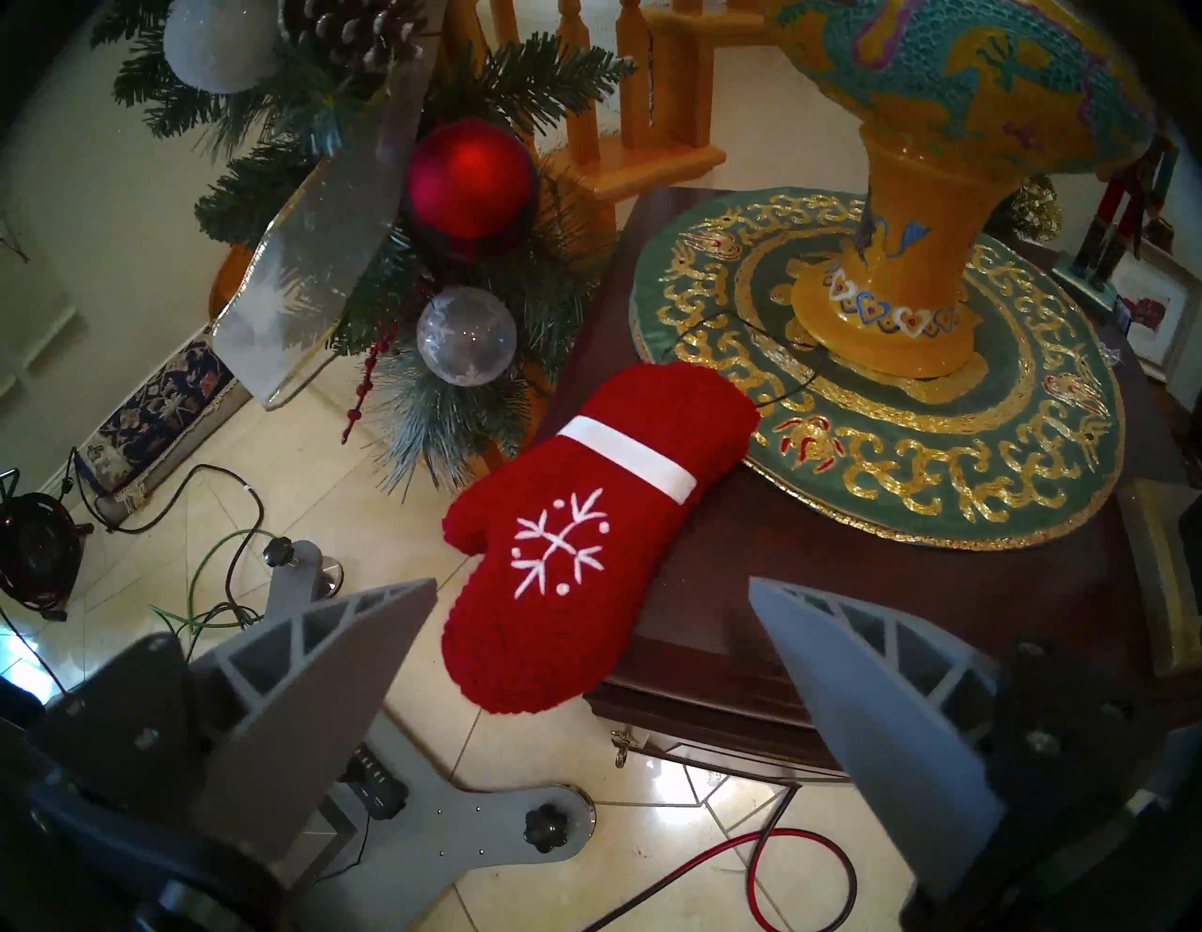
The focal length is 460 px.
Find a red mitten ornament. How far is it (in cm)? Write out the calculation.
Location: (574, 522)
Opposite edges: (465, 695), (669, 365)
Apparent span = √((669 − 465)² + (695 − 365)²) = 388 px
Real span ≈ 12.3 cm
Depth = focal length × real span / apparent span = 460 × 12.3 / 388 = 14.6 cm
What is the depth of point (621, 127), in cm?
66.2
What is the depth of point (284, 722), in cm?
5.8
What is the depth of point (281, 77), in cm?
15.8
